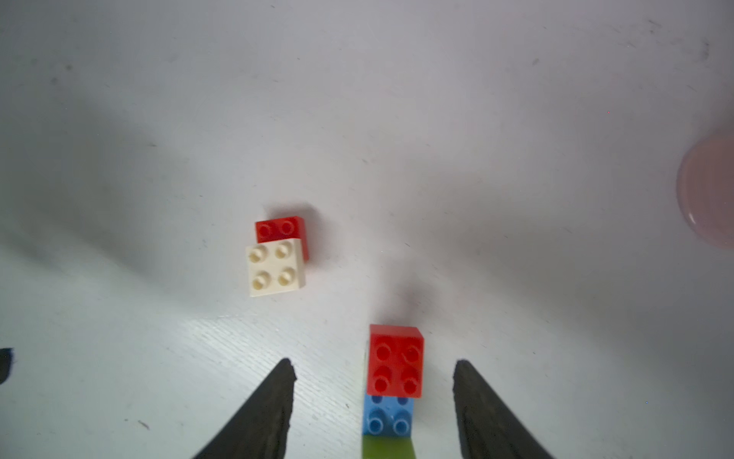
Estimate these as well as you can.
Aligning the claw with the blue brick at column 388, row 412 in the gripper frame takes 1.3 centimetres to the right and 8.0 centimetres down.
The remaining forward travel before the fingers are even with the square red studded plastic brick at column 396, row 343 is 4.2 centimetres.
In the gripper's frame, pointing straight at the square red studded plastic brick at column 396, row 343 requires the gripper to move down.
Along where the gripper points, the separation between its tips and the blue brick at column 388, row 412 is 3.4 centimetres.
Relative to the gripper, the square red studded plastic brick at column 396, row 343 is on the right.
